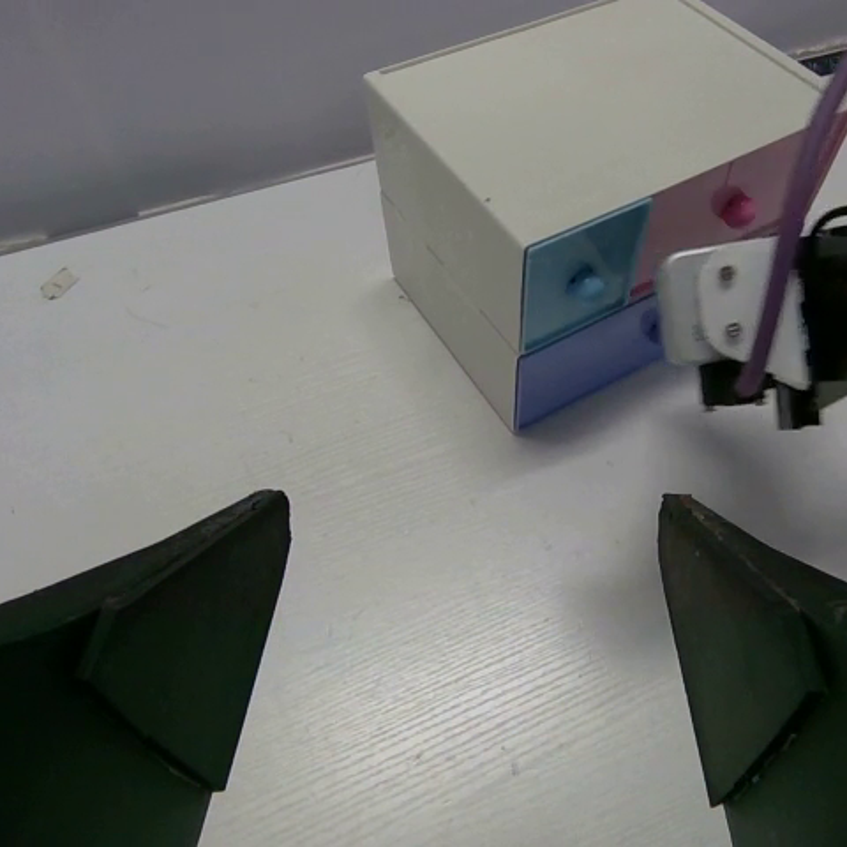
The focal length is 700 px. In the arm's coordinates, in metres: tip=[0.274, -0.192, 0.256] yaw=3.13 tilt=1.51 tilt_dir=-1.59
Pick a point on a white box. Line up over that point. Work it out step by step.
White box: at (542, 124)
Going straight down, the gripper lands at: (467, 745)
Gap right in the image ≈ 0.033 m
Gap up in the image ≈ 0.278 m
Image right, in the arm's axes = (cos(yaw), sin(yaw)) = (cos(3.13), sin(3.13)) = (-1.000, 0.012)
Image up, in the arm's axes = (-sin(yaw), cos(yaw)) = (-0.012, -1.000)
Move = gap right × image right + gap up × image up = 0.033 × (-1.000, 0.012) + 0.278 × (-0.012, -1.000) = (-0.036, -0.278) m
Goal = tip + move = (0.274, -0.192) + (-0.036, -0.278) = (0.238, -0.470) m
Distance to move = √((-0.036)² + (-0.278)²) = 0.280 m
Lined up to begin with (within 0.02 m)? 0.280 ≥ 0.02, so no
